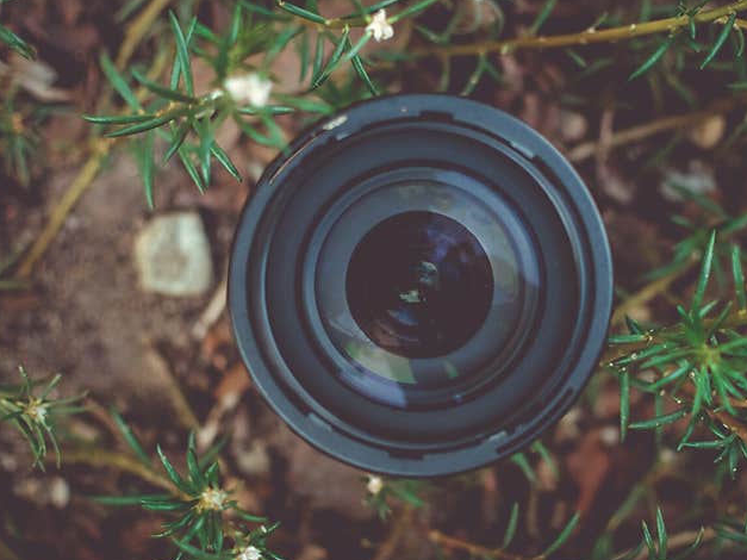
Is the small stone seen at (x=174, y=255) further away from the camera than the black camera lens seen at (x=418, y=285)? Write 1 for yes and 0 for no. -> 1
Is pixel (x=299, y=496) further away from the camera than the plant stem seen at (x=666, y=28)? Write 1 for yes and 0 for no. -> 1
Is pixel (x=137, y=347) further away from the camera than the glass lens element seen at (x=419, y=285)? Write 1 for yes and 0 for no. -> 1
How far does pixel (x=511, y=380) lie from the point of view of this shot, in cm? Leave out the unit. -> 21.2
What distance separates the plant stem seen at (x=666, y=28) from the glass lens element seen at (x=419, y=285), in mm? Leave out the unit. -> 66
